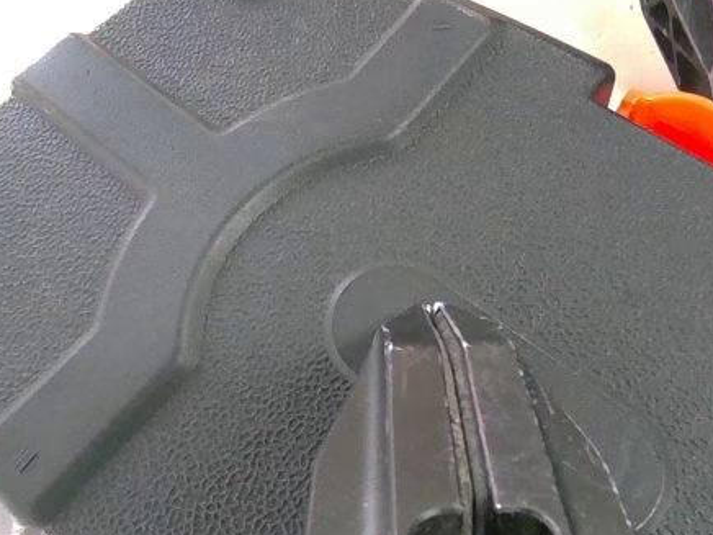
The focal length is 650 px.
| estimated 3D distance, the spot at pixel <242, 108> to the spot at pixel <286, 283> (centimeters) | 3.7 |
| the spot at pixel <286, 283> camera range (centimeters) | 12.5 |
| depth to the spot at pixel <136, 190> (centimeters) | 12.9 |
